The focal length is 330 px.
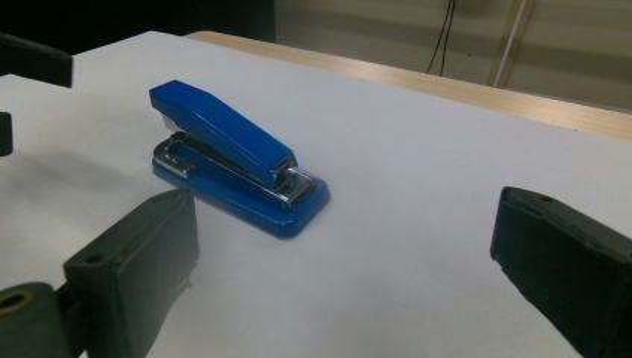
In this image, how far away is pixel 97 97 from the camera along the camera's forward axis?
1.129 ft

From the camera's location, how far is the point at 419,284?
163 millimetres

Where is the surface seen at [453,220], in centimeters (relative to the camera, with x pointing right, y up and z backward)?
(8.4, -2.5, -19.6)

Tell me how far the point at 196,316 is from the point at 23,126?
288 millimetres

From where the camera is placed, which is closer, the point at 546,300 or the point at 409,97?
the point at 546,300

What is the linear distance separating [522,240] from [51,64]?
0.282 metres

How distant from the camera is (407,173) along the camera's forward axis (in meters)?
0.231

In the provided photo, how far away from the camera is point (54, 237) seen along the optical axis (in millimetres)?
196

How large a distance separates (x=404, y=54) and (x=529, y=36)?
1.469 ft

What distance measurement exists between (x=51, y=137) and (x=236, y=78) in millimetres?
184

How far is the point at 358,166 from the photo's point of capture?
239mm

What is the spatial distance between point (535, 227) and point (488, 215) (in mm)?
132

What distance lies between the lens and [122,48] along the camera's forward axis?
46.8 cm

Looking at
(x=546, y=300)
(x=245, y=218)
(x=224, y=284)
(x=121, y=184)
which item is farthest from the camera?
(x=121, y=184)

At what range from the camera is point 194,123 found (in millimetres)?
202

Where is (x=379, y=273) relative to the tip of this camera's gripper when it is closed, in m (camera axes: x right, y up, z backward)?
(0.024, -0.043, -0.056)

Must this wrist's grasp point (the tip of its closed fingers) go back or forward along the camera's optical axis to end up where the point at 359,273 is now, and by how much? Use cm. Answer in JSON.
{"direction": "forward", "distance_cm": 5.7}

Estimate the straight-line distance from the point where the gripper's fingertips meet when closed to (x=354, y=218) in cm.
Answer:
9.0

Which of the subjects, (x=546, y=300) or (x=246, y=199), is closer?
(x=546, y=300)

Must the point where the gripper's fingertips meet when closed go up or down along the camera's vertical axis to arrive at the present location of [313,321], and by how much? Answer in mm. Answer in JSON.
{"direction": "down", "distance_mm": 60}

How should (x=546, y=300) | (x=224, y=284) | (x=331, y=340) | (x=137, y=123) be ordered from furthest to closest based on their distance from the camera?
(x=137, y=123) > (x=224, y=284) > (x=331, y=340) > (x=546, y=300)

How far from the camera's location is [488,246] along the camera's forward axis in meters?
0.179

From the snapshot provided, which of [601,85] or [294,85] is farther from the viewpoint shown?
[601,85]

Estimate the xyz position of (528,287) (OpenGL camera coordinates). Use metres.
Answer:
(0.053, -0.027, -0.080)

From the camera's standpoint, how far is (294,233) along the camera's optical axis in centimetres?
18.8

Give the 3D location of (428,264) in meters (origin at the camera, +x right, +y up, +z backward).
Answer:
(0.060, -0.046, -0.172)

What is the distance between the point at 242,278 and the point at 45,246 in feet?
0.407
